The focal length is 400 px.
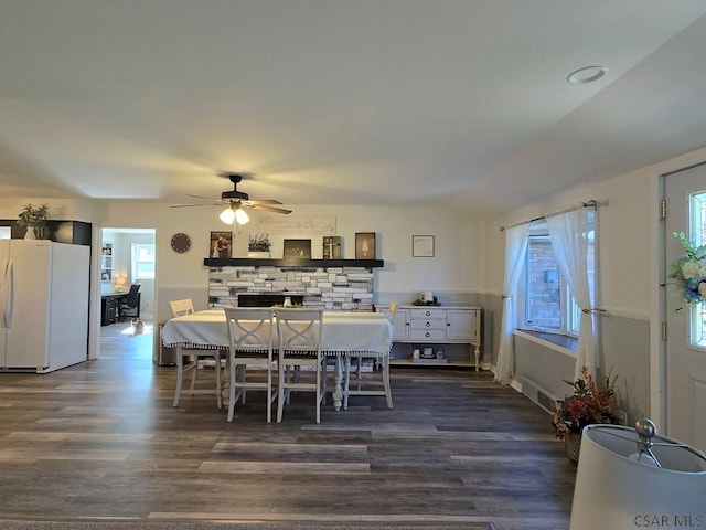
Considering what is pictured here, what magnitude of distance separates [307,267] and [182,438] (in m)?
2.92

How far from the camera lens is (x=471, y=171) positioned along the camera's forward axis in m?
3.71

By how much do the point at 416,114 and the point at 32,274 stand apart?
4976 mm

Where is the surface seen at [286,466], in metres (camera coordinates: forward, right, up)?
(2.62, -0.44, -1.31)

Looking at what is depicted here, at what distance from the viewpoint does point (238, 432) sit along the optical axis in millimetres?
3189

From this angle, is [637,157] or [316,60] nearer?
[316,60]

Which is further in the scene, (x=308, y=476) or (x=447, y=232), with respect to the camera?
(x=447, y=232)

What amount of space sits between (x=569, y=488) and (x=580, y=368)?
100cm

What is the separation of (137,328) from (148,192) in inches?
183

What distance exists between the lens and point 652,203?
2.49 meters

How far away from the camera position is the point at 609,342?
2939 mm

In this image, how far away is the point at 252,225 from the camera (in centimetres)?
568

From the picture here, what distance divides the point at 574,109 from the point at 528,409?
108 inches

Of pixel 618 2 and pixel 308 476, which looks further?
pixel 308 476

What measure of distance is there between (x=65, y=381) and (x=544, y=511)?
488 centimetres

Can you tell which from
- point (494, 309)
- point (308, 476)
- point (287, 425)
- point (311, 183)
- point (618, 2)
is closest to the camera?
point (618, 2)

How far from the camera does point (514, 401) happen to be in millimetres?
4012

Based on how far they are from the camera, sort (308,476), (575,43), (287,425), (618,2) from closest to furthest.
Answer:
(618,2)
(575,43)
(308,476)
(287,425)

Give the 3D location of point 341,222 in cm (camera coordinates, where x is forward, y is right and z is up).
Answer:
(567, -16, 60)

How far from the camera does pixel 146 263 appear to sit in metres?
10.5

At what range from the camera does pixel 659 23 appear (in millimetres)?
1448

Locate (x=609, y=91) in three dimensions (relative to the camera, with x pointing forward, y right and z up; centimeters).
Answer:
(201, 128, 87)

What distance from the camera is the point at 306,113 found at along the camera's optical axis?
7.83 feet
